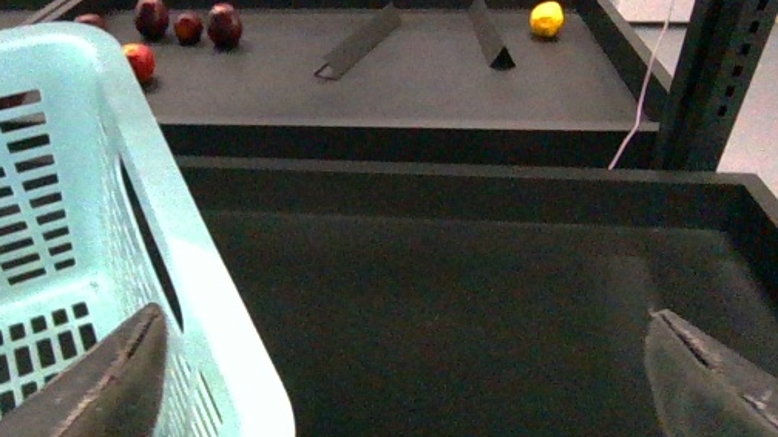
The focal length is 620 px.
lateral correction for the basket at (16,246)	Left
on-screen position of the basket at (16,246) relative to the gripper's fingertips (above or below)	Above
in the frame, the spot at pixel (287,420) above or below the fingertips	Below
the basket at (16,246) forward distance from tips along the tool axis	10.1 inches
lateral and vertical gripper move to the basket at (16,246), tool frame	Left 9.2 inches; down 6.5 inches
